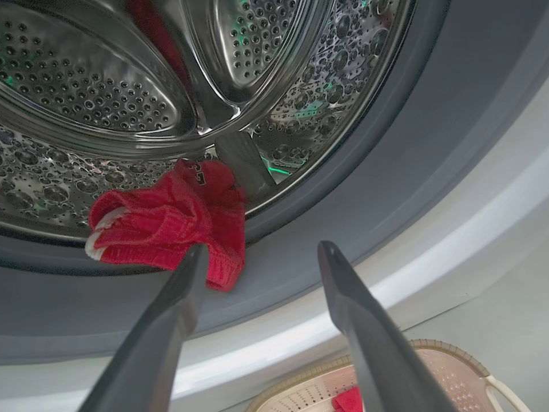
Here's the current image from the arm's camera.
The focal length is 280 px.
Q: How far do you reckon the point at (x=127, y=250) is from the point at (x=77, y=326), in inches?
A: approx 2.0 inches
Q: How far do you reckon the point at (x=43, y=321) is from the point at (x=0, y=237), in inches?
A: approx 2.6 inches
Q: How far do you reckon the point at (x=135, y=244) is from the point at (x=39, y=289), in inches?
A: approx 2.4 inches
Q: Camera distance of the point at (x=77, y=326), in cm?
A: It's roughly 15.4 centimeters from the lens.
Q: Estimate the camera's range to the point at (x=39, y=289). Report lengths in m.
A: Looks like 0.158 meters.
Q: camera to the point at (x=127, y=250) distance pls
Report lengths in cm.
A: Depth: 17.5 centimeters.
